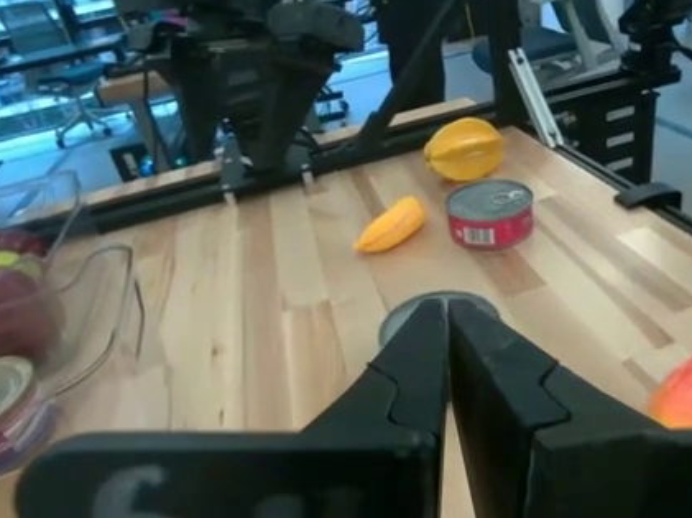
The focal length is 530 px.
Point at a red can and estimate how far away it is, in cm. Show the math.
Location: (490, 204)
Edges: (447, 214), (531, 214)
Size in pixels = 531 - 447 = 84 px
True size ~ 7.8 cm
Distance from the camera = focal length * true size / size in pixels = 530 * 7.8 / 84 = 49.2 cm
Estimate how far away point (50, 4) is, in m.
3.643
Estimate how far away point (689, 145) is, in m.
2.410
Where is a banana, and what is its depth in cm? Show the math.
Location: (392, 229)
Edges: (361, 252), (421, 205)
Size in pixels = sqrt((421 - 361)**2 + (252 - 205)**2) = 76 px
True size ~ 7.8 cm
Distance from the camera = focal length * true size / size in pixels = 530 * 7.8 / 76 = 54.4 cm
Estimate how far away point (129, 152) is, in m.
2.440
